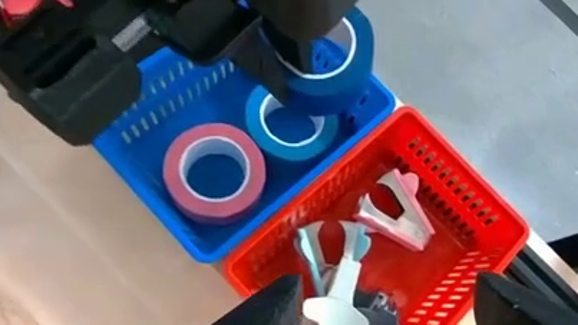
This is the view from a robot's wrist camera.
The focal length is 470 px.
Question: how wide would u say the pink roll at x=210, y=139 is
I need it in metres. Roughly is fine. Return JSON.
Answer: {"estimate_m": 0.06}

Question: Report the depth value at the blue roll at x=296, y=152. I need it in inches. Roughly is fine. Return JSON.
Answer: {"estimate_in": 12}

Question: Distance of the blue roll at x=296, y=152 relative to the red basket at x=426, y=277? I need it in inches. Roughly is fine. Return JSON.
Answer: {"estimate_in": 5}

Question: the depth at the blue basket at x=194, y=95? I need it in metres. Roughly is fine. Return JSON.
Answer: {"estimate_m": 0.31}

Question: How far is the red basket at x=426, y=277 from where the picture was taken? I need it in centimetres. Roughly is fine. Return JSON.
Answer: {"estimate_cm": 31}

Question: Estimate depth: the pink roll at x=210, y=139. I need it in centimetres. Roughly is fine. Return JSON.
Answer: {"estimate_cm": 29}

